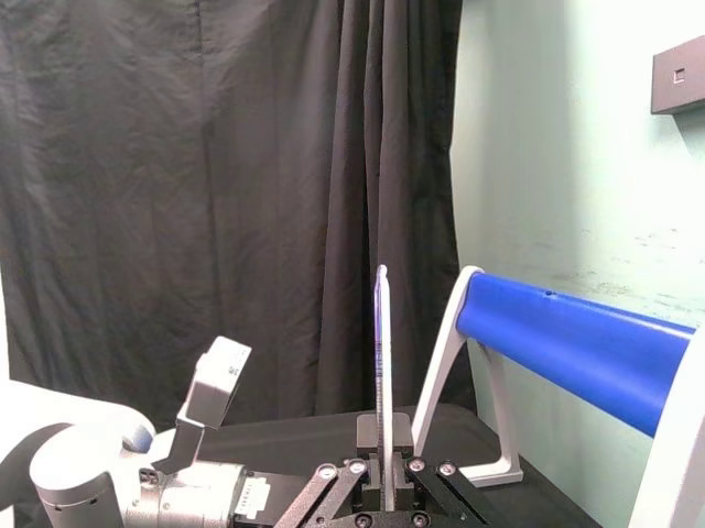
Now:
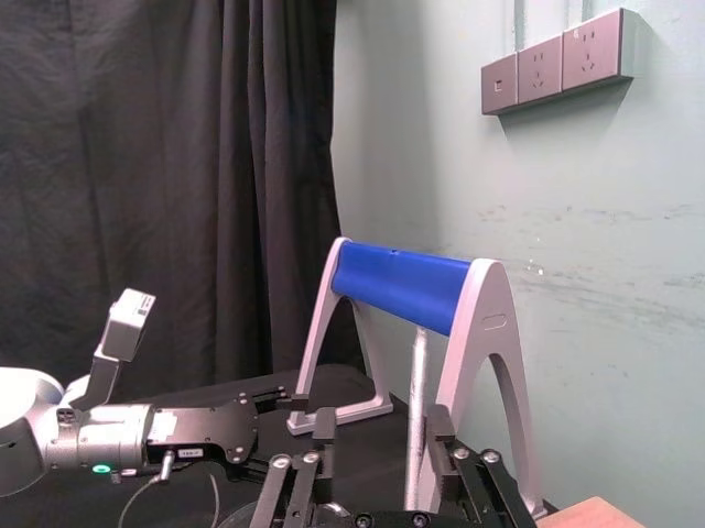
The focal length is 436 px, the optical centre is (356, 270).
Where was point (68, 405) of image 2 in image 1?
[151, 466]
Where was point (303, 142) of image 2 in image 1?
[421, 152]
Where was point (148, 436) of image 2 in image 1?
[235, 508]
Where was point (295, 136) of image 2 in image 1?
[413, 146]
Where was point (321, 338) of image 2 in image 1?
[441, 383]
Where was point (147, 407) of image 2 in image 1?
[238, 469]
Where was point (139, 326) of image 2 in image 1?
[229, 388]
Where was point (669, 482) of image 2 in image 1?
out of view
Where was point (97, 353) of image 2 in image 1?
[181, 415]
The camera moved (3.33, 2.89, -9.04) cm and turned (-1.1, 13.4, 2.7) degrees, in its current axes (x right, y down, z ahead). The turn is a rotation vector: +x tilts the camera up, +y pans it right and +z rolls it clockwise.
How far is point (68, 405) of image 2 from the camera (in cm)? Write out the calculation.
Same point in image 1: (151, 466)
Lens distortion: small
With the camera's turn undone = (151, 466) rotated by (1.1, -13.4, -2.7) degrees = (23, 498)
Shift in y = 498 − 405 = 93 px
Pixels from centre = 498 − 270 = 228 px
Depth = (focal length × move down − pixels from centre × move ahead) / shift = (436 × 2.89 − 228 × (-9.04)) / 93 = (1260.04 − (-2061.12)) / 93 = 3321.16 / 93 = 35.7 cm
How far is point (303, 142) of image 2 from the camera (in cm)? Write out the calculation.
Same point in image 1: (421, 152)
Lens distortion: small
With the camera's turn undone = (421, 152) rotated by (1.1, -13.4, -2.7) degrees = (313, 143)
Shift in x = 313 − 303 = 10 px
Pixels from centre = 313 − 356 = -43 px
Depth = (focal length × move right − pixels from centre × move ahead) / shift = (436 × 3.33 − (-43) × (-9.04)) / 10 = (1451.88 − 388.72) / 10 = 1063.16 / 10 = 106.3 cm
